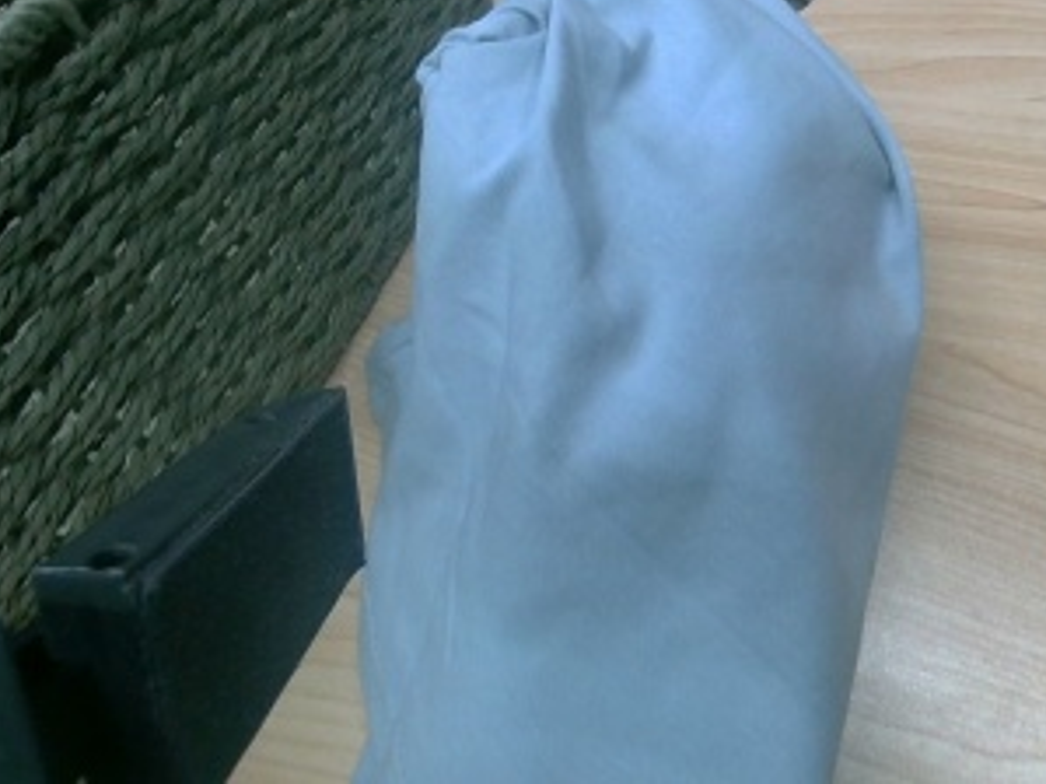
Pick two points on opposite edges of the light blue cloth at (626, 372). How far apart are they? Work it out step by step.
Actual size ≈ 13.7 cm
Opposite edges: (372, 363), (907, 383)
Size in pixels = √((907 - 372)² + (383 - 363)²) = 535 px
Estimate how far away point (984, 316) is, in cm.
21.3
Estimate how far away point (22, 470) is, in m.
0.146
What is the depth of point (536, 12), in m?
0.163
